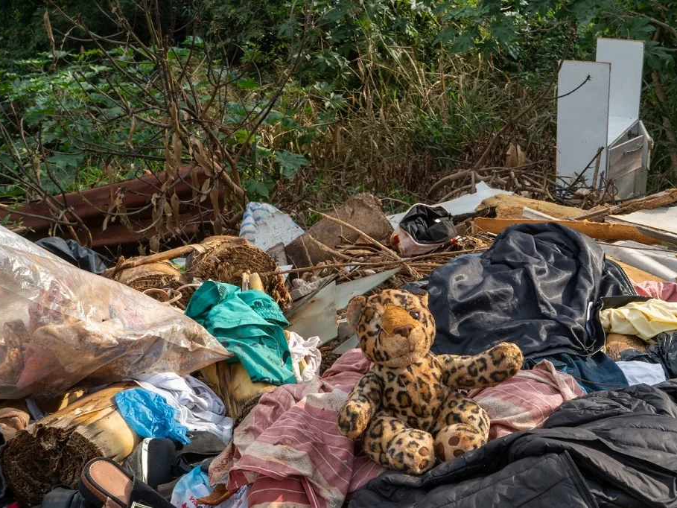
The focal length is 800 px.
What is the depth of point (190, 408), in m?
3.131
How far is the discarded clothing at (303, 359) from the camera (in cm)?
360.2
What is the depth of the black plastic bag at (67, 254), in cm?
419.9
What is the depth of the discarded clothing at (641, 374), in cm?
302.1
